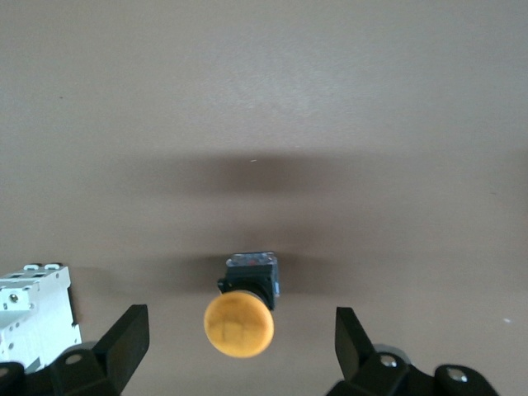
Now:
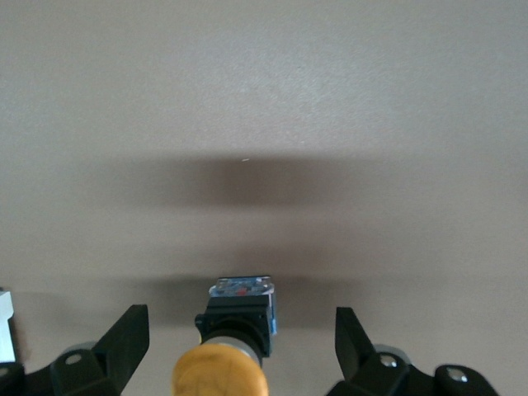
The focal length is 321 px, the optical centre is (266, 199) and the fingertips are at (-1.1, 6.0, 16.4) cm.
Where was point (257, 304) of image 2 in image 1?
[264, 271]
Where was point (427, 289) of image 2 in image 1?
[397, 261]
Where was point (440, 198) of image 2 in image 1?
[407, 189]
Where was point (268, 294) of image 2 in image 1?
[272, 264]
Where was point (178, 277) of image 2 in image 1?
[202, 253]
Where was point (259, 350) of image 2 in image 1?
[266, 301]
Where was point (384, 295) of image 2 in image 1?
[363, 266]
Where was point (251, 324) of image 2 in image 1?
[260, 284]
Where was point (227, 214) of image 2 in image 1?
[239, 203]
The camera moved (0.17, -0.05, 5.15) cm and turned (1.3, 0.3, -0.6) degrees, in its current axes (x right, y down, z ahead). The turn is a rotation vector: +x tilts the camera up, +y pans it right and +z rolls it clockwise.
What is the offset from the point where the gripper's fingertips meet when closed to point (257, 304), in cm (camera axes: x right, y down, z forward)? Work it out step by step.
In image 1: (264, 271)
Lens distortion: small
Corrected for the turn = (264, 271) rotated by (-1.3, -0.3, 0.6) degrees = (262, 279)
Disparity in y = 279 - 304 = -25 px
Pixels from centre = 279 - 199 = 80 px
Depth = (focal length · move down - pixels from centre · move ahead) / disparity = (321 · (-0.05) - 80 · 5.15) / (-25) = (-16.05 - 412) / (-25) = -428.05 / (-25) = 17.1 cm
Right of the camera = (x - centre x) · depth / focal length = (257 - 266) · 17.1 / 321 = -0.5 cm
Down from the camera = (y - centre y) · depth / focal length = (304 - 199) · 17.1 / 321 = 5.6 cm
Offset = (right, down, depth) - fingertips = (-0.5, 5.6, 17.1) - (-1.1, 6.0, 16.4) = (0.6, -0.4, 0.7) cm
If I closed now, would that point be between the fingertips? maybe
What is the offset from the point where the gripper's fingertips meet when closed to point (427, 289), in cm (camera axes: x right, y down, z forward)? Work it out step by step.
In image 1: (397, 261)
Lens distortion: small
Corrected for the turn = (397, 261) rotated by (-1.3, -0.3, 0.6) degrees = (395, 270)
Disparity in x = 395 - 427 = -32 px
Pixels from centre = 395 - 266 = 129 px
Depth = (focal length · move right - pixels from centre · move ahead) / disparity = (321 · 0.17 - 129 · 5.15) / (-32) = (54.57 - 664.35) / (-32) = -609.78 / (-32) = 19.1 cm
Right of the camera ≈ 9.8 cm
Down from the camera ≈ 5.4 cm
Offset = (right, down, depth) - fingertips = (9.8, 5.4, 19.1) - (-1.1, 6.0, 16.4) = (10.9, -0.6, 2.7) cm
If I closed now, would that point be between the fingertips? no
